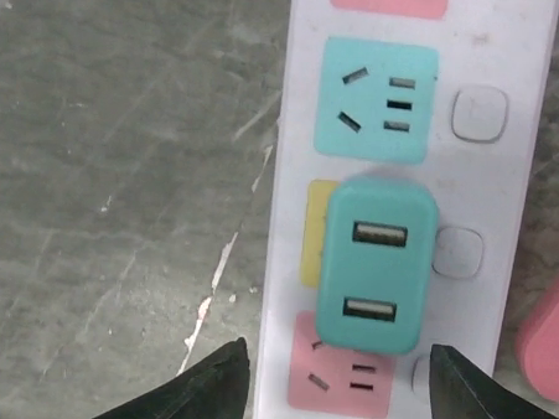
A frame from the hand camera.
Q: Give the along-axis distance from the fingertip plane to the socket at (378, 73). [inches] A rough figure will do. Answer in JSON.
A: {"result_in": 3}
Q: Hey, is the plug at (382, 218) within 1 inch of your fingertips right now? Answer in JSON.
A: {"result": false}
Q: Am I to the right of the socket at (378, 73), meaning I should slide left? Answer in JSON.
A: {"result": false}
